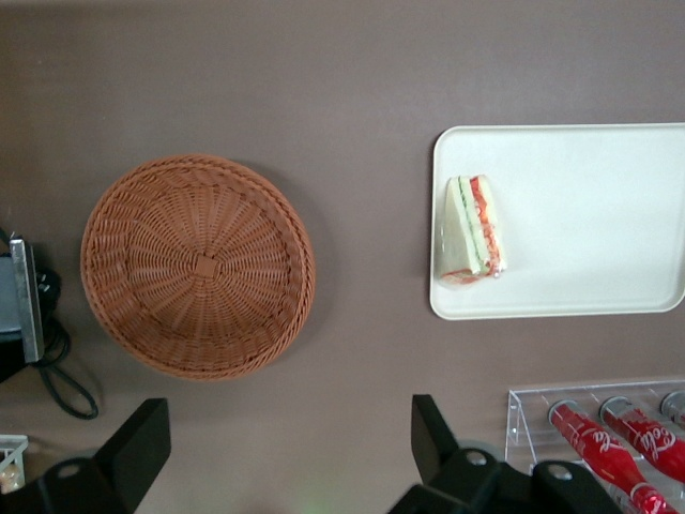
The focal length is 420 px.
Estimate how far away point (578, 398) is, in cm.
64.6
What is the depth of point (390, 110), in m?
0.541
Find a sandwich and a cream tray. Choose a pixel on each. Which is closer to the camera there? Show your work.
Sandwich: pixel (473, 227), depth ≈ 51.4 cm
Cream tray: pixel (598, 213), depth ≈ 58.0 cm
Comparison: 51.4 < 58.0
Closer to the camera: sandwich
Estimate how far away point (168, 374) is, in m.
0.552
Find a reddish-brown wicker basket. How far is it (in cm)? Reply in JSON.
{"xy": [197, 267], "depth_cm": 56.4}
